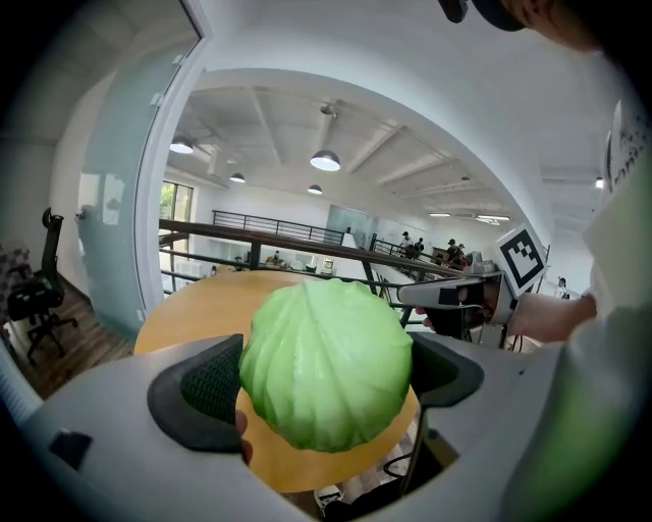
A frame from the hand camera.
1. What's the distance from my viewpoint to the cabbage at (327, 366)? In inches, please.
Roughly 2.3 in.
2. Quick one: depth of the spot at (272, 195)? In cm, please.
I'd say 609.4 cm.
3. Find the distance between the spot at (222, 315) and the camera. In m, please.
Approximately 0.459 m.
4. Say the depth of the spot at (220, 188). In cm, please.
Approximately 560.3 cm.
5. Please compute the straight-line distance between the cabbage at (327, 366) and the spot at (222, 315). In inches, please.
It's about 21.9 in.
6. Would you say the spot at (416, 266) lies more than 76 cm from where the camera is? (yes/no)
Yes.
